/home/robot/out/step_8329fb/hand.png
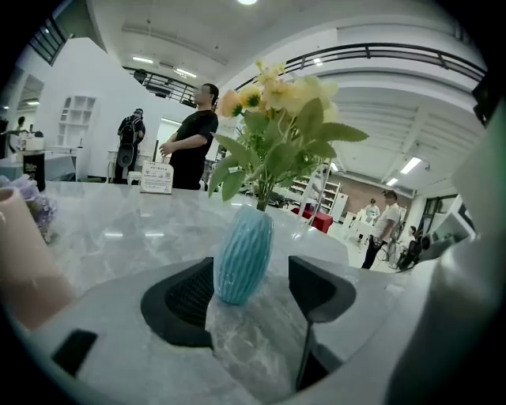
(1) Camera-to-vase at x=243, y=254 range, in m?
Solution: 0.098
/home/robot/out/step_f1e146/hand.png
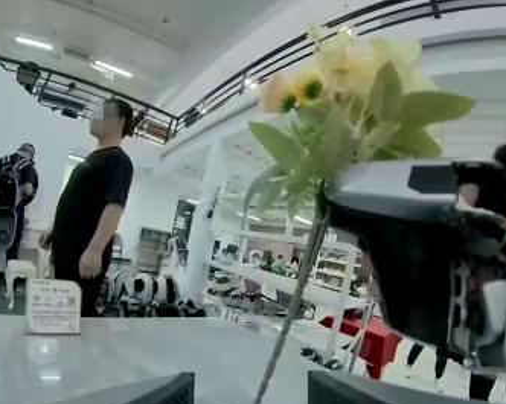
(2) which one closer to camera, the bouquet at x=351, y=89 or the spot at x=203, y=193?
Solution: bouquet at x=351, y=89
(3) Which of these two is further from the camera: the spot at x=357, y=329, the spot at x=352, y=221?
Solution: spot at x=357, y=329
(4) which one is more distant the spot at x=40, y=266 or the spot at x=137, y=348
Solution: spot at x=40, y=266
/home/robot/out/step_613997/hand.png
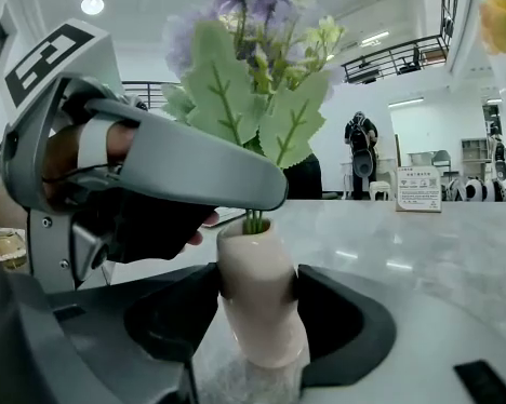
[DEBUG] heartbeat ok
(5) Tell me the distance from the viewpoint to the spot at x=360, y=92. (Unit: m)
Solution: 2.535
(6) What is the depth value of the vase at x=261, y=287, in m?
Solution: 0.084
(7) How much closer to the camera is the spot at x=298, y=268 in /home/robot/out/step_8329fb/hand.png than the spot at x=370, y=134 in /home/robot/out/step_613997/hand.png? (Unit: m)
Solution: 2.038
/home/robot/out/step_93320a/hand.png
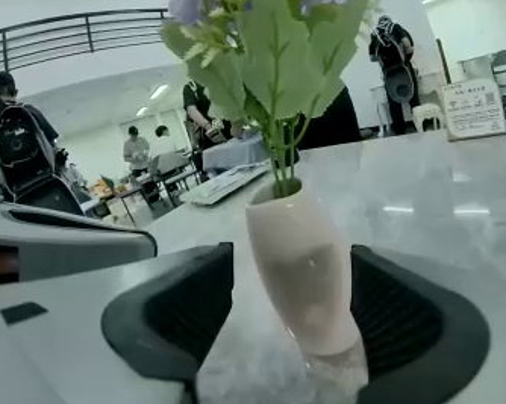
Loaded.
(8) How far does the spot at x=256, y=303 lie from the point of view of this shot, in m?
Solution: 0.232
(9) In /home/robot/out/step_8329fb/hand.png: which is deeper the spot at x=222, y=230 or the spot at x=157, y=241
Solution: spot at x=222, y=230
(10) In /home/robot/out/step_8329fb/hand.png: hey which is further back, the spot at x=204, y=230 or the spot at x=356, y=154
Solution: spot at x=356, y=154
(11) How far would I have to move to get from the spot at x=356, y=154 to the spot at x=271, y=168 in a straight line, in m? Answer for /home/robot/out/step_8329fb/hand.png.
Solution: 4.899
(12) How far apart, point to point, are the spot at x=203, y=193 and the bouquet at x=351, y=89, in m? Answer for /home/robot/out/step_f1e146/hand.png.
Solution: 2.987
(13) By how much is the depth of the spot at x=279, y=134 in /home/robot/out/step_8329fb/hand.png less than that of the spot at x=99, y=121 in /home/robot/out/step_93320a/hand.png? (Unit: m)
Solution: 4.176
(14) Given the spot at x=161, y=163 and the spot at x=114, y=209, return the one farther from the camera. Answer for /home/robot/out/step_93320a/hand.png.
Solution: spot at x=114, y=209
